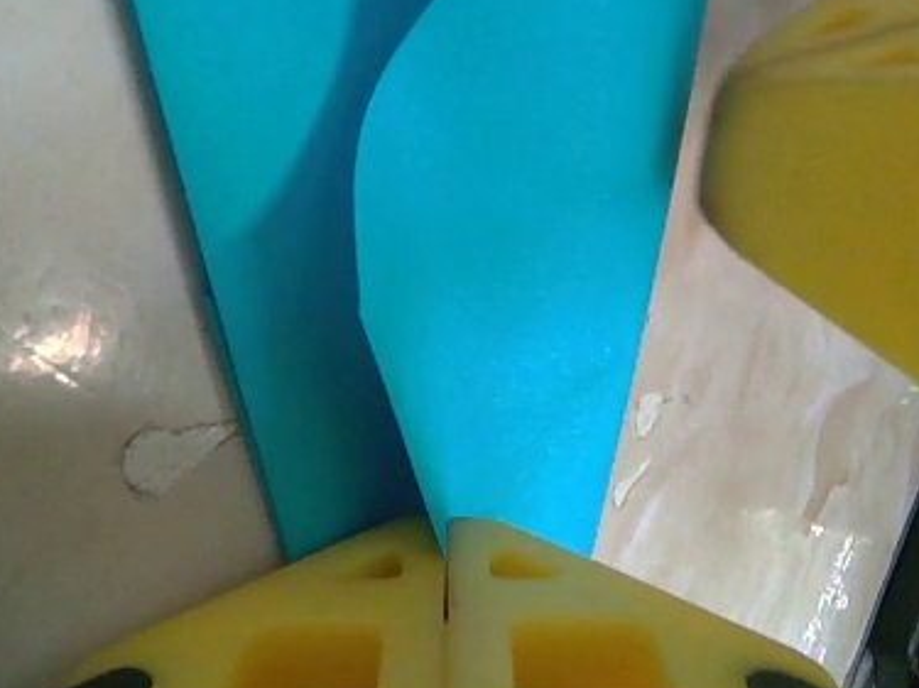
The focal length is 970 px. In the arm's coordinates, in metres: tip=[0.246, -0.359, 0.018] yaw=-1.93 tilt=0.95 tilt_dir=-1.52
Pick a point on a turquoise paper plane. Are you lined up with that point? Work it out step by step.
Turquoise paper plane: at (479, 111)
Spot straight below the gripper: (399, 550)
Error right in the image ≈ -0.002 m
Error up in the image ≈ 0.044 m
Image right, in the arm's axes = (cos(yaw), sin(yaw)) = (cos(-1.93), sin(-1.93)) = (-0.352, -0.936)
Image up, in the arm's axes = (-sin(yaw), cos(yaw)) = (0.936, -0.352)
Move = error right × image right + error up × image up = -0.002 × (-0.352, -0.936) + 0.044 × (0.936, -0.352) = (0.042, -0.014) m
Goal = tip + move = (0.246, -0.359) + (0.042, -0.014) = (0.288, -0.373) m
Length of the move = √(0.042² + (-0.014)²) = 0.044 m
Lined up (within 0.02 m)? 0.044 ≥ 0.02, so no
